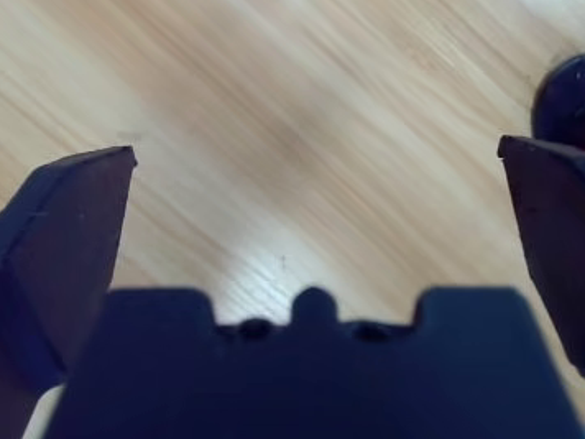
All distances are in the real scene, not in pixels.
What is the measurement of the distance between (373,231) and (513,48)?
16.4 centimetres

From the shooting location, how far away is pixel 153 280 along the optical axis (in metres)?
0.290

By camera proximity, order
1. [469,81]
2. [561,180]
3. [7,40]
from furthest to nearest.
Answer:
[469,81]
[7,40]
[561,180]

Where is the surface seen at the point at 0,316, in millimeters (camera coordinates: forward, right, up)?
(76, -44, -14)

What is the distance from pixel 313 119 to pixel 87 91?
0.440 feet

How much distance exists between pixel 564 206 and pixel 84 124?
10.35 inches

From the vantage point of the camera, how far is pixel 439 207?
1.045 ft

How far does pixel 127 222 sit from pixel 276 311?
10.2 cm

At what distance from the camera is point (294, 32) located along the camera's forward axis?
303 millimetres

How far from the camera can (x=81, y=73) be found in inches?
11.13

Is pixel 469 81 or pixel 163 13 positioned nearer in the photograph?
pixel 163 13

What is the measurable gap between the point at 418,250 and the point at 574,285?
22.8 centimetres

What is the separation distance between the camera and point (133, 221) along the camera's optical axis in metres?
0.288

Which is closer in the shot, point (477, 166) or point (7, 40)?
point (7, 40)

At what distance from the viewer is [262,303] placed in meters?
0.300

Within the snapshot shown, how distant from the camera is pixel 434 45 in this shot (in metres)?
0.318

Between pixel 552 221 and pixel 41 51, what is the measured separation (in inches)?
11.24

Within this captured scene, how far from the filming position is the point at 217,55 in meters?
0.295

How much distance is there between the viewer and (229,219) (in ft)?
0.974

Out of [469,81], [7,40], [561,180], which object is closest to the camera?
[561,180]

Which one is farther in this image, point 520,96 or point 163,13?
point 520,96

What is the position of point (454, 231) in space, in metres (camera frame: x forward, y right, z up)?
(0.320, 0.107, -0.007)

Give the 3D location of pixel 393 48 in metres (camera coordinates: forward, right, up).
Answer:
(0.313, 0.067, 0.114)
